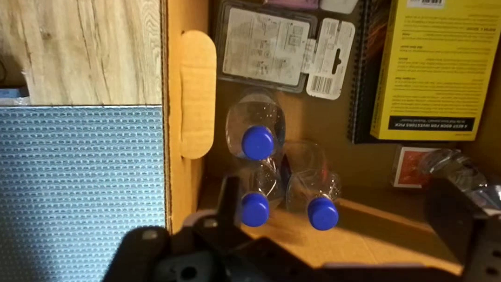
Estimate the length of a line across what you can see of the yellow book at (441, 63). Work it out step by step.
Physical size: about 14.4 cm
Opposite edges: (383, 53), (491, 72)
Apparent size = sqrt((491 - 383)^2 + (72 - 53)^2) = 110 px
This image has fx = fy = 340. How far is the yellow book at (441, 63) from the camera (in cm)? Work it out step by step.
Distance from the camera = focal length * physical size / apparent size = 340 * 14.4 / 110 = 44.5 cm
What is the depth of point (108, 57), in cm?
123.6
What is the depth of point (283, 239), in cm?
37.3
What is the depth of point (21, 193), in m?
1.368
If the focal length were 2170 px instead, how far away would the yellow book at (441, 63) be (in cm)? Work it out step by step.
Distance from the camera = focal length * physical size / apparent size = 2170 * 14.4 / 110 = 284.1 cm
